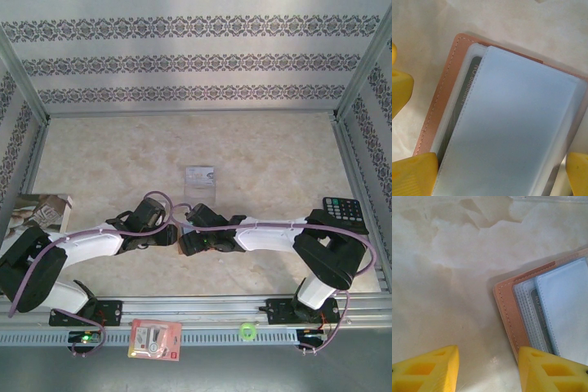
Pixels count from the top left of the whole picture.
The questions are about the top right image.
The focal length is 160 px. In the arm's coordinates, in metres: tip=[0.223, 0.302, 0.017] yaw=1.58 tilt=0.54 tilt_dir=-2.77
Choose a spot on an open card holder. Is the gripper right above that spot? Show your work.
Open card holder: pixel (442, 102)
Spot straight below the gripper: (503, 160)
Offset right in the picture ≈ -0.042 m
Offset up in the picture ≈ 0.034 m
Picture right, in the arm's axes = (cos(yaw), sin(yaw)) = (cos(1.58), sin(1.58)) = (-0.009, 1.000)
Picture up, in the arm's axes = (-sin(yaw), cos(yaw)) = (-1.000, -0.009)
Move = offset right × picture right + offset up × picture up = -0.042 × (-0.009, 1.000) + 0.034 × (-1.000, -0.009) = (-0.034, -0.042) m
New position = tip + move = (0.223, 0.302) + (-0.034, -0.042) = (0.189, 0.260) m
Distance to move = √((-0.034)² + (-0.042)²) = 0.054 m
Lined up (within 0.02 m)? 0.054 ≥ 0.02, so no
